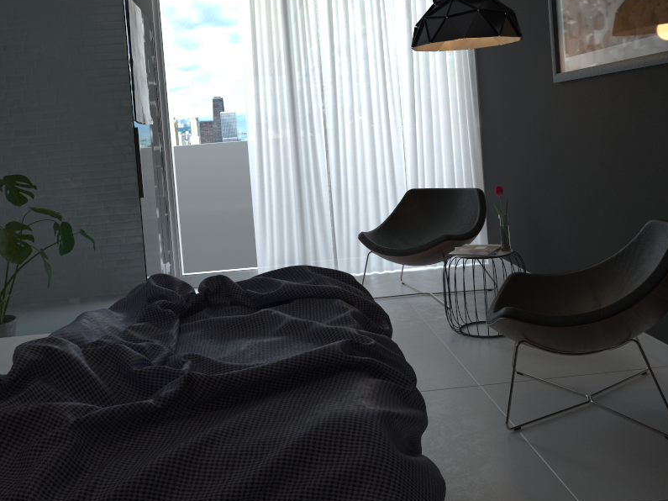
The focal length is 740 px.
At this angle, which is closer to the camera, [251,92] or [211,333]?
[211,333]

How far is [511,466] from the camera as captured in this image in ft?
8.47

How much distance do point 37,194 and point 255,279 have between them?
233cm

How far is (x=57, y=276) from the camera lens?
4.61 metres

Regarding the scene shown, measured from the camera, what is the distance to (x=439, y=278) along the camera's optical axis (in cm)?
559

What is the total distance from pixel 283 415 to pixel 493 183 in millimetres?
4199

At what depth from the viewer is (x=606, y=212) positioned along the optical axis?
151 inches

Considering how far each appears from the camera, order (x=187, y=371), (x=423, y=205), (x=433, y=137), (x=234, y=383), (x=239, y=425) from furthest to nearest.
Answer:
(x=433, y=137) → (x=423, y=205) → (x=187, y=371) → (x=234, y=383) → (x=239, y=425)

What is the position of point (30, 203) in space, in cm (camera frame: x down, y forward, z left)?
(-29, 453, 186)

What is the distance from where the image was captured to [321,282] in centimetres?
276

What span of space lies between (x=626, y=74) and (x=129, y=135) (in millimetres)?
2851

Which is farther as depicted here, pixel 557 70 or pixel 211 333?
pixel 557 70

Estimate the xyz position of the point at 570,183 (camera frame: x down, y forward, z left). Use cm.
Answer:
(-38, 423, -135)

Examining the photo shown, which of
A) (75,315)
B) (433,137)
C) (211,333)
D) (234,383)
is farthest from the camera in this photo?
(433,137)

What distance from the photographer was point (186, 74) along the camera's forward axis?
18.7 ft

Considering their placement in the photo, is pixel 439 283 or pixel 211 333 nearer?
pixel 211 333

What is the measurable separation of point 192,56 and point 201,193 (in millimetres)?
1081

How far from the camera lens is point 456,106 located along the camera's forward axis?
5.79 metres

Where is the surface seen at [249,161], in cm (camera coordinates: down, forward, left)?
(-69, 572, 65)

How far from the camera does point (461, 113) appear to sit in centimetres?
582

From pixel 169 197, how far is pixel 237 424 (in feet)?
13.9

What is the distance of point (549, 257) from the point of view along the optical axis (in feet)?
15.4

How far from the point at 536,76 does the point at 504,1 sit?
75cm
